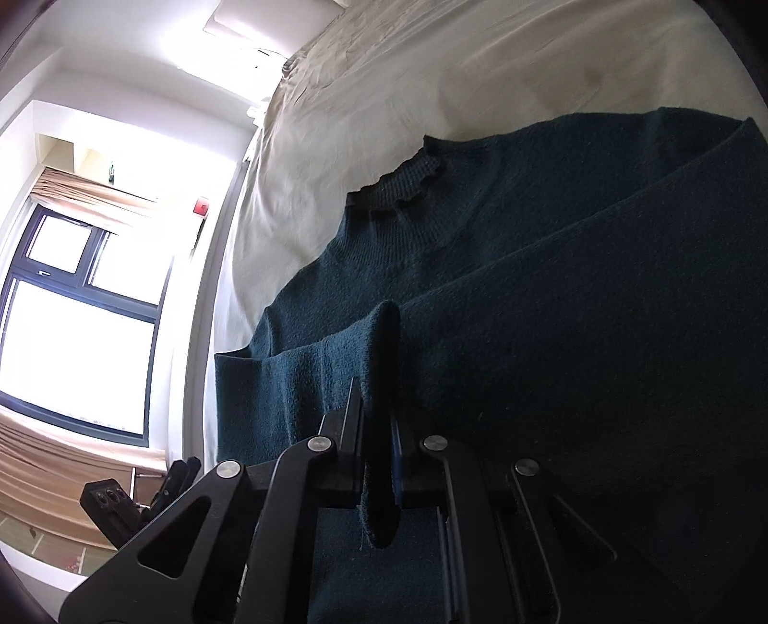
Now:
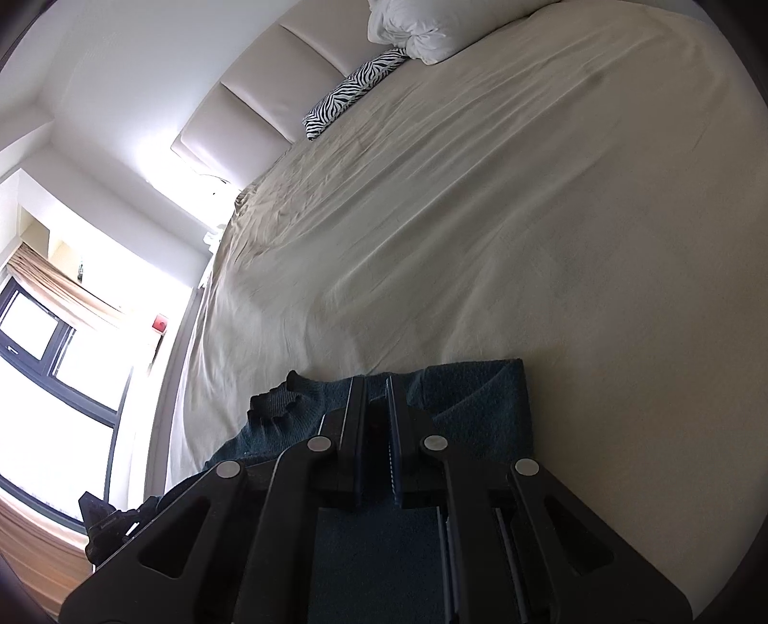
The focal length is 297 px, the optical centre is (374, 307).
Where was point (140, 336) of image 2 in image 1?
[180, 223]
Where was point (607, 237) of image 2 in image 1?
out of view
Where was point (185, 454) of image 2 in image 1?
[233, 315]
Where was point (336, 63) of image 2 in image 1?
out of view
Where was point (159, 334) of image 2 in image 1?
[200, 218]
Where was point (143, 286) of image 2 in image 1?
[181, 170]
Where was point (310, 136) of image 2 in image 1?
out of view
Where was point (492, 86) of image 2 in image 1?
out of view
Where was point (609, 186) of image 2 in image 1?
out of view
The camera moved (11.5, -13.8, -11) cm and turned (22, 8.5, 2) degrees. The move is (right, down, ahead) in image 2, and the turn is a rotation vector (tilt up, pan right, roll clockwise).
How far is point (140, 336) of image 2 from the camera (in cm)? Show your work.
Same point in image 1: (180, 223)
Lens distortion: too large to triangulate
Depth ≈ 199.5 cm
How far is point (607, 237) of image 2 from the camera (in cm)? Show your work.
Same point in image 1: out of view, so can't triangulate
Depth ≈ 17.9 cm
